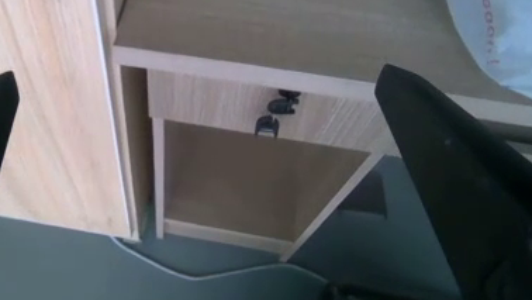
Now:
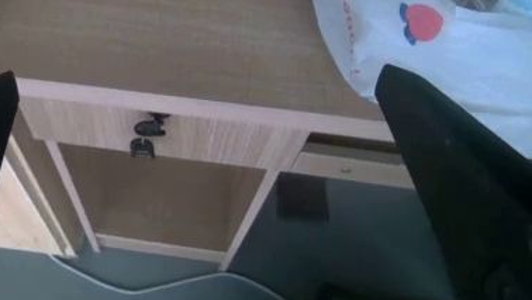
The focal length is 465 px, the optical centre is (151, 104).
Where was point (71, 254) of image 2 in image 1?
[135, 238]
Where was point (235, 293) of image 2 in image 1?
[291, 285]
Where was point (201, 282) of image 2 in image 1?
[262, 272]
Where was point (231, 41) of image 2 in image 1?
[363, 26]
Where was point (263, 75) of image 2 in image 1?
[399, 59]
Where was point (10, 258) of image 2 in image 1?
[74, 240]
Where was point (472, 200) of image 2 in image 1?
on the gripper
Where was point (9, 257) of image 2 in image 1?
[73, 239]
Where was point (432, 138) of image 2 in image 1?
on the gripper
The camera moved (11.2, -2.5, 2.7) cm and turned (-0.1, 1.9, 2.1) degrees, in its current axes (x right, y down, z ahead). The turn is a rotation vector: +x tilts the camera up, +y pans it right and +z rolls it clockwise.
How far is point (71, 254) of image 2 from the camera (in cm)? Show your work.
Match in image 1: (135, 238)
Lens distortion: small
Without the rotation = (135, 238) rotated by (0.1, -1.9, -2.1) degrees = (124, 238)
Parallax in x = 124 - 71 = 53 px
Pixels from centre = 124 - 151 = -27 px
Depth = (focal length × move right - pixels from centre × move ahead) / parallax = (465 × 11.2 - (-27) × 2.7) / 53 = (5208 - (-72.9)) / 53 = 5280.9 / 53 = 99.6 cm
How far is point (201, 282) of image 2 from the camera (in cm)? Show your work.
Match in image 1: (262, 272)
Lens distortion: small
Without the rotation = (262, 272) rotated by (0.1, -1.9, -2.1) degrees = (252, 266)
Parallax in x = 252 - 201 = 51 px
Pixels from centre = 252 - 151 = 101 px
Depth = (focal length × move right - pixels from centre × move ahead) / parallax = (465 × 11.2 - 101 × 2.7) / 51 = (5208 - 272.7) / 51 = 4935.3 / 51 = 96.8 cm
